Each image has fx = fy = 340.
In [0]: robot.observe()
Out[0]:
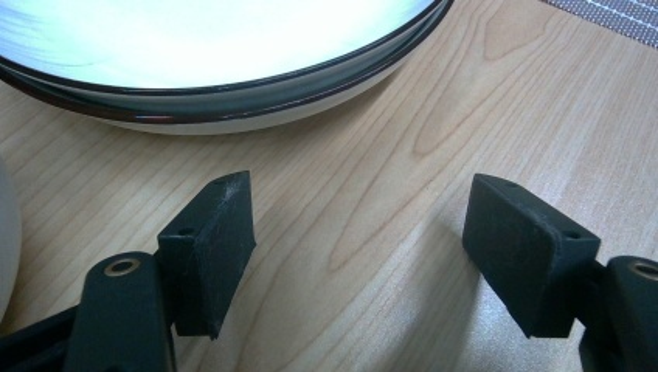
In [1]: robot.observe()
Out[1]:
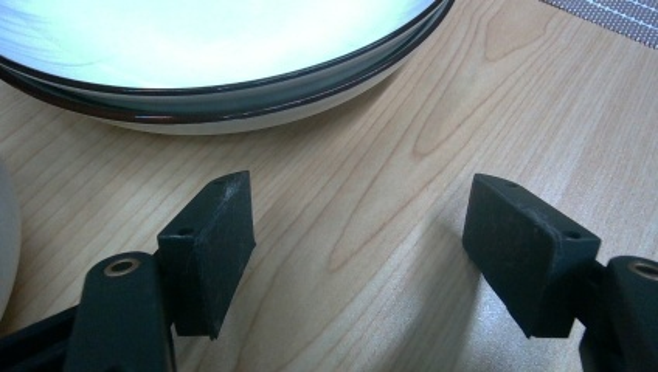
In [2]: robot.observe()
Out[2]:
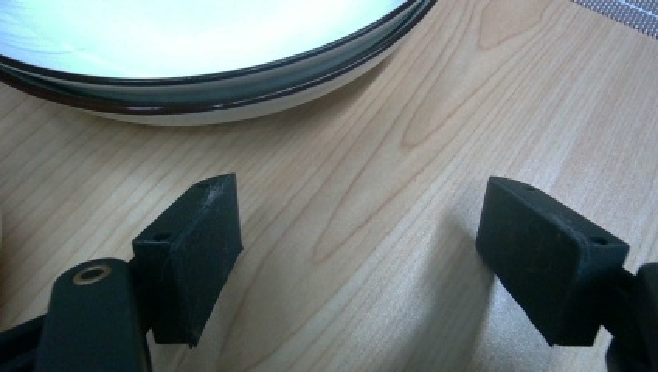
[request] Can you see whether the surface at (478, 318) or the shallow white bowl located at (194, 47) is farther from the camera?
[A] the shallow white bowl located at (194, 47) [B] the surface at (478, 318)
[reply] [A] the shallow white bowl located at (194, 47)
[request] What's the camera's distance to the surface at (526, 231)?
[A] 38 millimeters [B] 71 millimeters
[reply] [B] 71 millimeters
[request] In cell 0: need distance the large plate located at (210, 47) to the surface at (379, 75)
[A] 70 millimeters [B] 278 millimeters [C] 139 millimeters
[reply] [A] 70 millimeters
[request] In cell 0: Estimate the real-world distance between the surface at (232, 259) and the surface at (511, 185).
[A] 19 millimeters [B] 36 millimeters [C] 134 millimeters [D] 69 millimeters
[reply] [D] 69 millimeters
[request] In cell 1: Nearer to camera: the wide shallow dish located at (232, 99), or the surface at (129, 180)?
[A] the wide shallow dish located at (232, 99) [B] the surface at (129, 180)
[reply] [A] the wide shallow dish located at (232, 99)
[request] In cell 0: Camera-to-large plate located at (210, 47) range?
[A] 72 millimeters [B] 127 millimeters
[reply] [B] 127 millimeters
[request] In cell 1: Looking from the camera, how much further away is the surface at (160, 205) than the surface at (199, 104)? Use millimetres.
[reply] 26 millimeters
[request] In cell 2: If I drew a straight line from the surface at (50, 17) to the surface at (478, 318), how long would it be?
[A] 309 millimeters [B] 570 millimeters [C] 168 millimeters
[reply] [C] 168 millimeters
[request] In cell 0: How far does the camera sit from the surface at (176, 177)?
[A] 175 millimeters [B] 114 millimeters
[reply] [B] 114 millimeters
